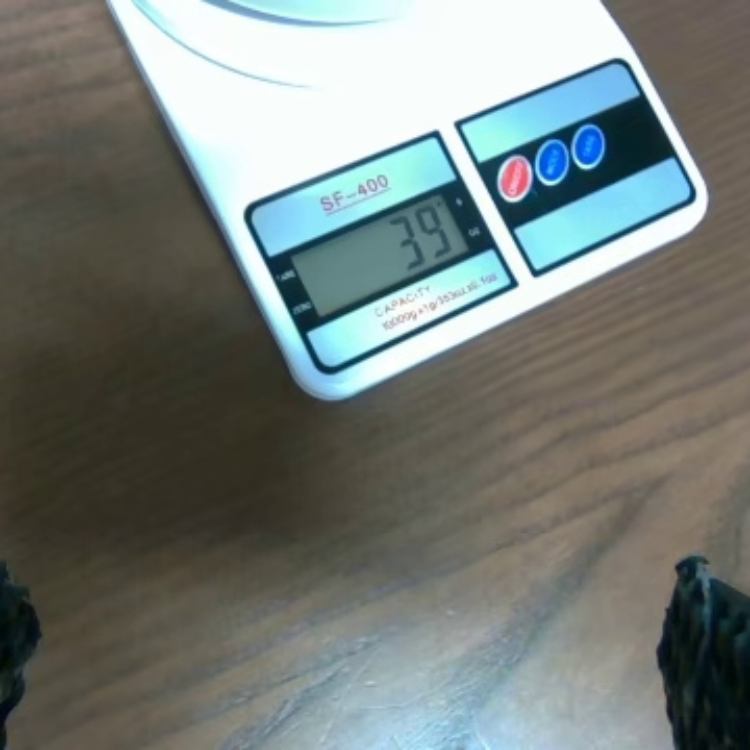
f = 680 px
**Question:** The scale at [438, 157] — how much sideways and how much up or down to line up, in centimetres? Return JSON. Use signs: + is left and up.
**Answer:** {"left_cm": -2.7, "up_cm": 4.1}

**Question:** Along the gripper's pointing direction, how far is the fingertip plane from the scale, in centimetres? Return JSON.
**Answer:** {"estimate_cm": 14.7}

